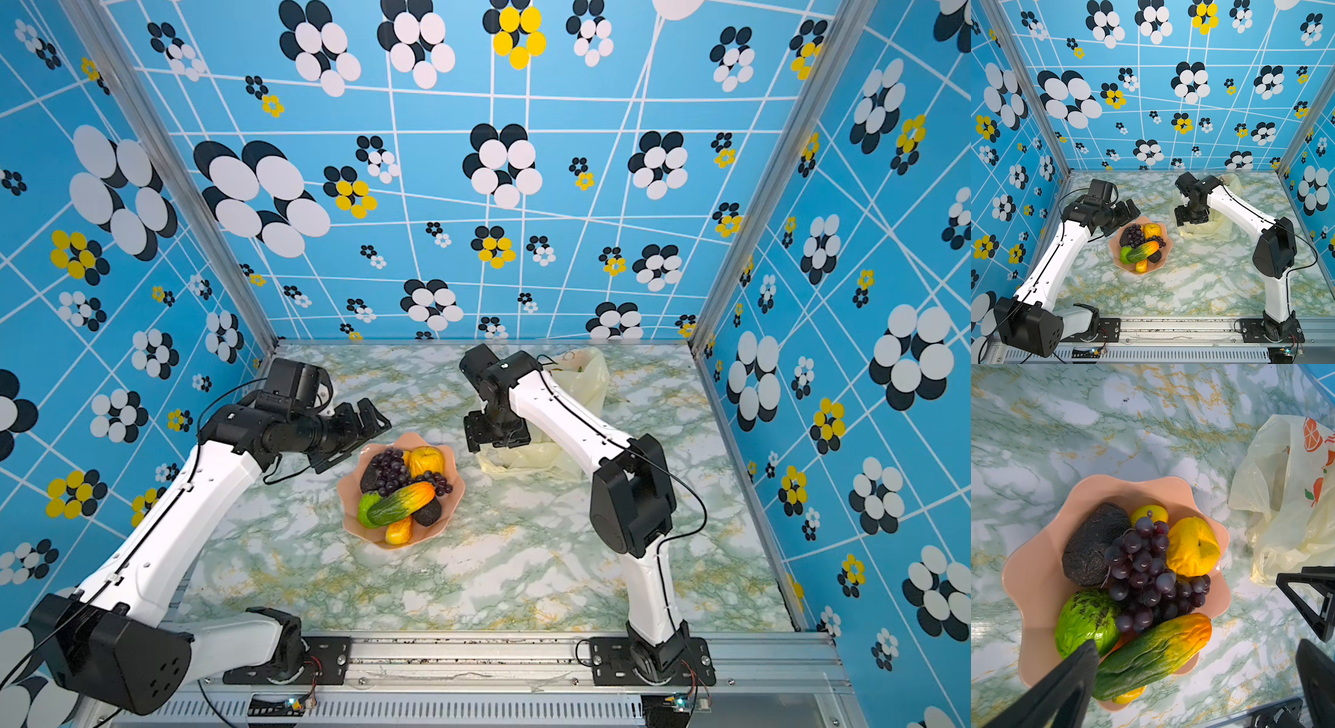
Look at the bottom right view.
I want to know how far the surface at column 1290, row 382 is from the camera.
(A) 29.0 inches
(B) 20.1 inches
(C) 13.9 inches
C
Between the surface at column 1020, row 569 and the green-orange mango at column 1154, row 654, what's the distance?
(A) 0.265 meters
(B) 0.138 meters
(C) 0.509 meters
B
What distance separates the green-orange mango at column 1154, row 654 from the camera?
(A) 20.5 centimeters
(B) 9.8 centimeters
A
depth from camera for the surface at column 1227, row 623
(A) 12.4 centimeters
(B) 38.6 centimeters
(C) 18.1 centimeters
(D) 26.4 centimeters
B
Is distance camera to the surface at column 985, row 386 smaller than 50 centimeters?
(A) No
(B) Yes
B
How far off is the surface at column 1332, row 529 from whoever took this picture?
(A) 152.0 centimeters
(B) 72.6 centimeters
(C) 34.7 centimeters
C
